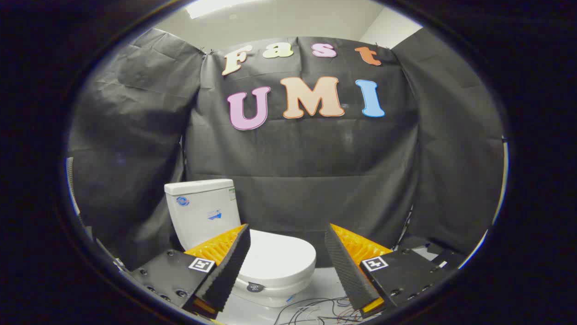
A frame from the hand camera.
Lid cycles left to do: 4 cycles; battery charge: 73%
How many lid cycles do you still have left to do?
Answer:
4 cycles
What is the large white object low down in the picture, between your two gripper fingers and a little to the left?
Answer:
It is a toilet.
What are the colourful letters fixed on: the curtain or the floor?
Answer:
Curtain
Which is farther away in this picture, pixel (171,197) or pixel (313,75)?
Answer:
pixel (313,75)
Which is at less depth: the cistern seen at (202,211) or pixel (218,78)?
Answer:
the cistern seen at (202,211)
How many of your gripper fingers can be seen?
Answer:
Two fingers
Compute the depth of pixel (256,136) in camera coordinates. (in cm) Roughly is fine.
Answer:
84 centimetres
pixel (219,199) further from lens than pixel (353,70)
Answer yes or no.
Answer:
no
